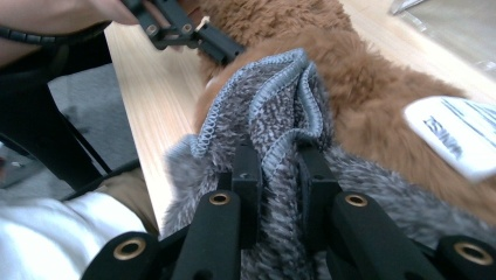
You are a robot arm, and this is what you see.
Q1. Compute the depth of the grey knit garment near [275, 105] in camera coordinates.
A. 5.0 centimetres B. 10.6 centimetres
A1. B

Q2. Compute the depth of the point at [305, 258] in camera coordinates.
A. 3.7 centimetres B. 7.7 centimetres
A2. B

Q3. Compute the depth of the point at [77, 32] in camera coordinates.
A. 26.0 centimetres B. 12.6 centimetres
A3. A

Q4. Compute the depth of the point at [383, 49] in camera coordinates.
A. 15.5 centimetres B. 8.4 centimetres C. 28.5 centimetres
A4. C

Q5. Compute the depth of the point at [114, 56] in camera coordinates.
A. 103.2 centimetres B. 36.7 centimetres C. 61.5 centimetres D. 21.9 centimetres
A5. B

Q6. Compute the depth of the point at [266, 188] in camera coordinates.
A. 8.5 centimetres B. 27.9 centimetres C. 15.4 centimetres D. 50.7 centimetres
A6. A

